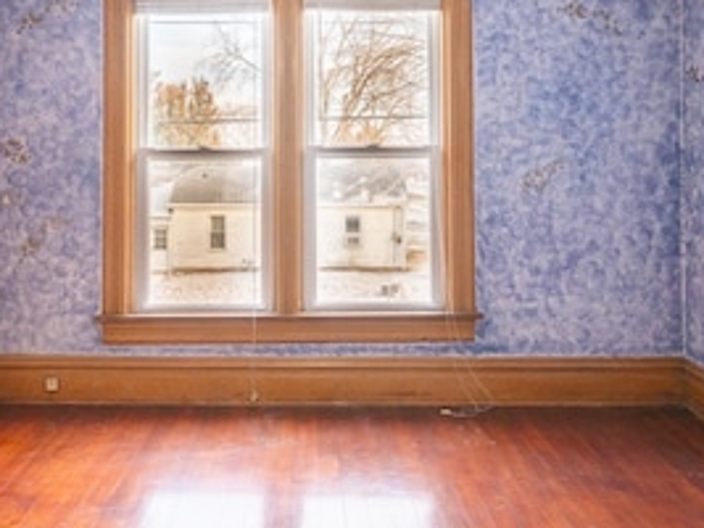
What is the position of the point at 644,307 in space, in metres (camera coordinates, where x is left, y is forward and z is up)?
(-1.53, 4.76, -0.20)

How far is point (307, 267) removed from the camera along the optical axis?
470cm

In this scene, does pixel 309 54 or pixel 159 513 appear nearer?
pixel 159 513

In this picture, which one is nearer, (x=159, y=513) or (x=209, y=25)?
(x=159, y=513)

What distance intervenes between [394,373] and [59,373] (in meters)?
1.76

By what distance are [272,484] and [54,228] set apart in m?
1.90

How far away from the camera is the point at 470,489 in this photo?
3.60 meters

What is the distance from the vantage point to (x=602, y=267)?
4.73 m

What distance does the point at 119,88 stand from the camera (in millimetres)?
4455

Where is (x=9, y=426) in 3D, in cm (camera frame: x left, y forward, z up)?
(167, 427, -77)

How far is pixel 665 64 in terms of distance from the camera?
4.63 m

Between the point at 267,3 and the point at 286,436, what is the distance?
87.1 inches

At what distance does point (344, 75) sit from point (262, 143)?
58 cm

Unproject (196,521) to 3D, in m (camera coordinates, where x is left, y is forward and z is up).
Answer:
(0.57, 3.24, -0.90)

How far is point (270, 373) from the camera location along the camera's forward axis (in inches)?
185

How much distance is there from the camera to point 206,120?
4602 millimetres

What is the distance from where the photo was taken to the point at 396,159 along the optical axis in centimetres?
467

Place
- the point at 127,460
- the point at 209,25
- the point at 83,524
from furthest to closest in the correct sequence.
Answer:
the point at 209,25 > the point at 127,460 > the point at 83,524

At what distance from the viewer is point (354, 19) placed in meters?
4.58

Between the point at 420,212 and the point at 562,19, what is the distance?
4.19 feet

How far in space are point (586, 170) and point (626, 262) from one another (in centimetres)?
53

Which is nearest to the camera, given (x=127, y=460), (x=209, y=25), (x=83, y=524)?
(x=83, y=524)

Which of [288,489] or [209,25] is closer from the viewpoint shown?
[288,489]
